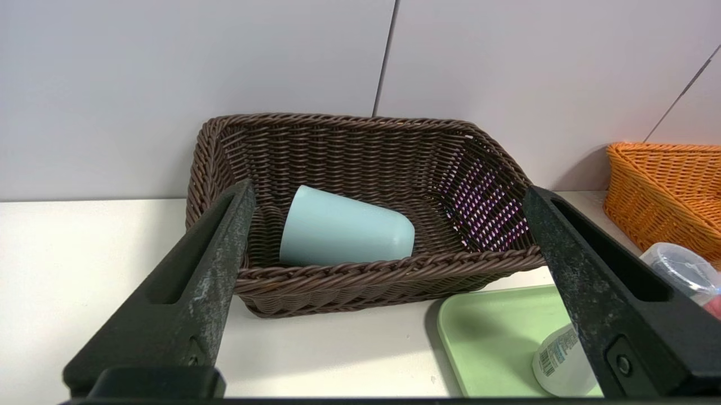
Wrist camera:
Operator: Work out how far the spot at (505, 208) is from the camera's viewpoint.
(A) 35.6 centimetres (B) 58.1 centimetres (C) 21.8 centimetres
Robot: A
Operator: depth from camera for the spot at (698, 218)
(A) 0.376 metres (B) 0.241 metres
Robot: A
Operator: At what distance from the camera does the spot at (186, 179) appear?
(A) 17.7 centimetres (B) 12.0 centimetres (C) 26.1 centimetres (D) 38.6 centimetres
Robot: D
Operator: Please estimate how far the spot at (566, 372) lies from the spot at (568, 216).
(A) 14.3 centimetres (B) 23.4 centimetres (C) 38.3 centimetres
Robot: B
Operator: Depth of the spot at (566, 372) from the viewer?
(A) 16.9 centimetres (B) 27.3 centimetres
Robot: B
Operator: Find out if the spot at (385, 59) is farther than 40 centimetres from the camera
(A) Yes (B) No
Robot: B
